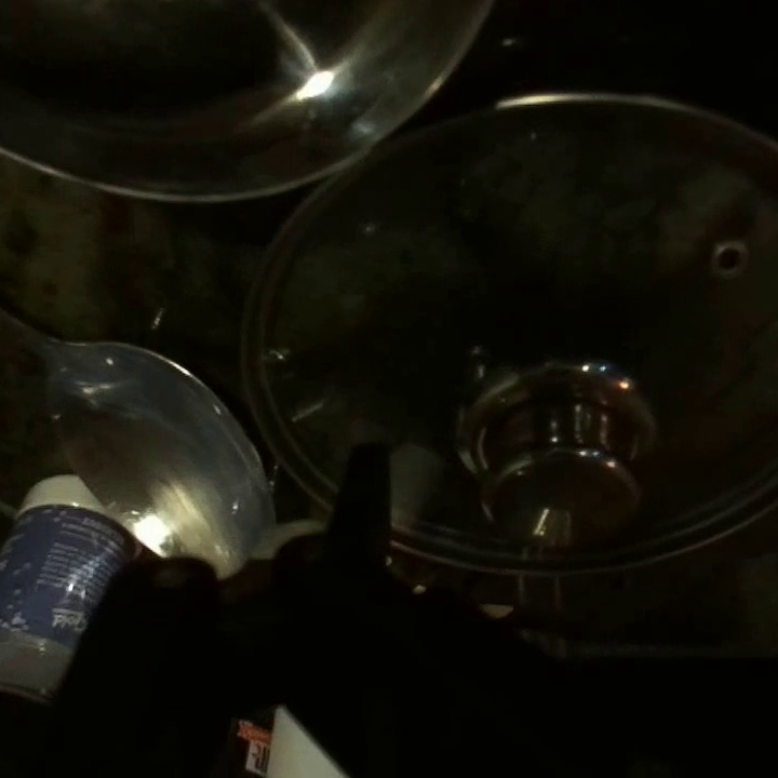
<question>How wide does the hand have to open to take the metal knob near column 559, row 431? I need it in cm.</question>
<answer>about 5 centimeters</answer>
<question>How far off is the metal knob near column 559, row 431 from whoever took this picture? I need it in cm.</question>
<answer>about 22 centimeters</answer>
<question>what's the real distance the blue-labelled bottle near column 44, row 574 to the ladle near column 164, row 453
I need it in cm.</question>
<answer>about 6 centimeters</answer>
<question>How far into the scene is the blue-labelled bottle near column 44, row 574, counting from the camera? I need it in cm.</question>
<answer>about 26 centimeters</answer>
